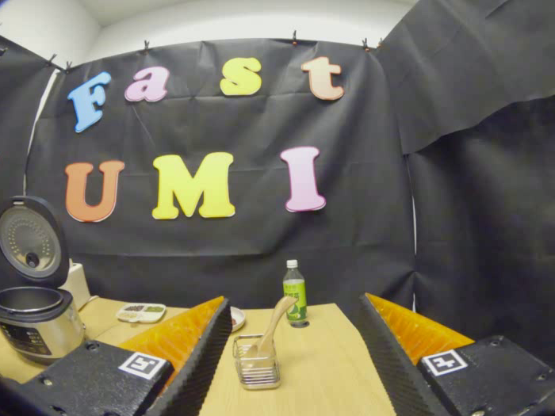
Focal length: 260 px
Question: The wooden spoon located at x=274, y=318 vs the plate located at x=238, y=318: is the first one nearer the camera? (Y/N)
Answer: Y.

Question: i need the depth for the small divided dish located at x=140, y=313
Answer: I'd say 70.3 centimetres.

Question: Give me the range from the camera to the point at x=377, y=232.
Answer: Roughly 102.4 centimetres.

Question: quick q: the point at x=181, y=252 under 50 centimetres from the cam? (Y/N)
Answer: N.

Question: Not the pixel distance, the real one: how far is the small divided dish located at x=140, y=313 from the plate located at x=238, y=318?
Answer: I get 34.4 centimetres.

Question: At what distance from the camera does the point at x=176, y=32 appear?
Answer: 106.8 centimetres or so.

